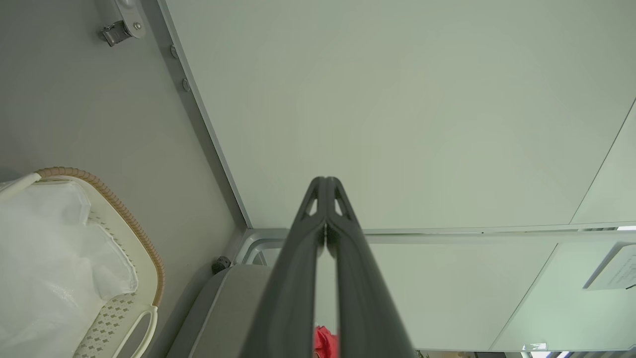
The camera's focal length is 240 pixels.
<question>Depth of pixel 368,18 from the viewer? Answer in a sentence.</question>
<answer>The distance from the camera to pixel 368,18 comes out to 0.530 metres.</answer>
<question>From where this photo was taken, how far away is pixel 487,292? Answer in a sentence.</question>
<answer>The estimated depth of pixel 487,292 from the camera is 1.030 metres.</answer>
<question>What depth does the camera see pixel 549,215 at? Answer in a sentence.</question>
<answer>Pixel 549,215 is at a depth of 0.767 metres.</answer>
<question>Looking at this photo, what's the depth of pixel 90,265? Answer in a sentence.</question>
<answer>From the lens, pixel 90,265 is about 0.402 metres away.</answer>
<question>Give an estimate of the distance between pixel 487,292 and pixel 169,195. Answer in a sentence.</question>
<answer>The distance separating pixel 487,292 and pixel 169,195 is roughly 1.294 metres.</answer>
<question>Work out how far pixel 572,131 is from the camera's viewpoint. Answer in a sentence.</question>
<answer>Measured from the camera, pixel 572,131 is 0.597 metres away.</answer>
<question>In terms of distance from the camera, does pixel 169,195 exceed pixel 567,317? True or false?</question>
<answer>false</answer>
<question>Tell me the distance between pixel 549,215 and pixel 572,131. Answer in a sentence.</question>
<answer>The actual distance between pixel 549,215 and pixel 572,131 is close to 0.318 metres.</answer>
